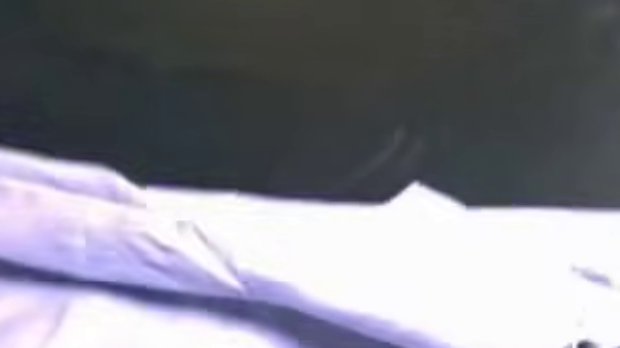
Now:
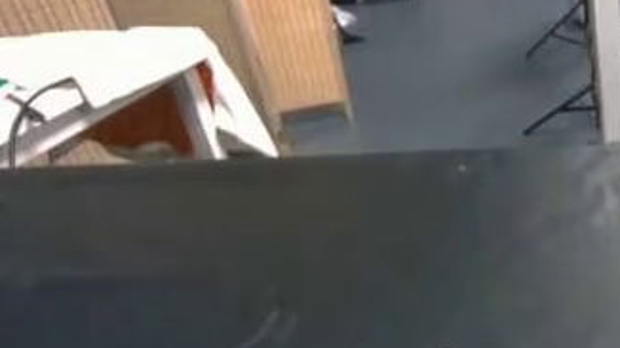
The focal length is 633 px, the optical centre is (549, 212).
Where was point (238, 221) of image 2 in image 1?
[367, 32]
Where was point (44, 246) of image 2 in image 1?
[180, 28]
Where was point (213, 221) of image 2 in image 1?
[342, 28]
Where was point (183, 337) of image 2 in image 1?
[308, 143]
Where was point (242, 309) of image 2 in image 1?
[367, 124]
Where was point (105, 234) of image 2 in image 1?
[237, 25]
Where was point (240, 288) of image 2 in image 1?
[367, 102]
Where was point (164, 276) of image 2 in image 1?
[292, 77]
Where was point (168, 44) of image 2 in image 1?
out of view
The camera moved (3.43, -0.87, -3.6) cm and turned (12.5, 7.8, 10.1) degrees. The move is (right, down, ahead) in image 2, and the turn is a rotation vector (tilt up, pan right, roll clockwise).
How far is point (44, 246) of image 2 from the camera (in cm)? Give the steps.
Match in image 1: (180, 28)
Lens distortion: small
With the camera's turn undone = (180, 28) rotated by (-12.5, -7.8, -10.1) degrees = (50, 239)
Disparity in y = 239 - 246 = -7 px, too small to triangulate
Depth ≈ 51.8 cm
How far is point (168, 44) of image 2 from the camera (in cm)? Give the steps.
Match in image 1: out of view, so can't triangulate
Depth ≈ 114.1 cm
